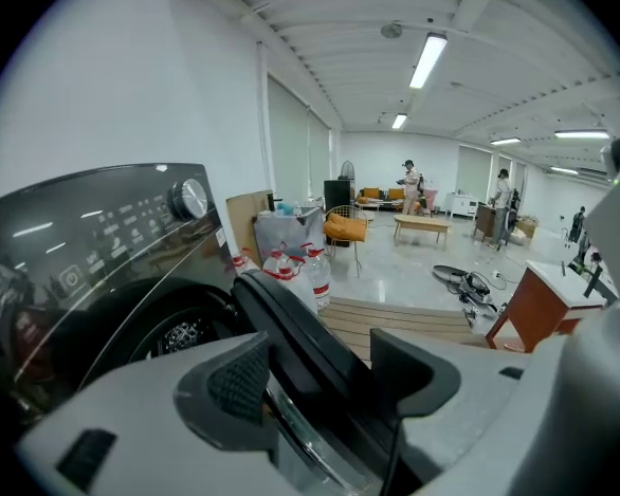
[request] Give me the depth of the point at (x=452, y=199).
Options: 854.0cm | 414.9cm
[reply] 414.9cm
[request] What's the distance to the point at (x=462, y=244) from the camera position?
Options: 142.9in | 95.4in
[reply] 95.4in
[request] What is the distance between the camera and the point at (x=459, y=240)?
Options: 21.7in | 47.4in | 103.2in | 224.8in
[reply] 103.2in
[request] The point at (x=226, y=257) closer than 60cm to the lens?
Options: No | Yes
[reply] Yes
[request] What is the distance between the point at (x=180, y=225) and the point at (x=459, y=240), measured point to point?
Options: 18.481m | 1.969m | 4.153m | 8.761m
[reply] 4.153m
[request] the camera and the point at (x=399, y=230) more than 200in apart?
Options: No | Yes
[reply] No
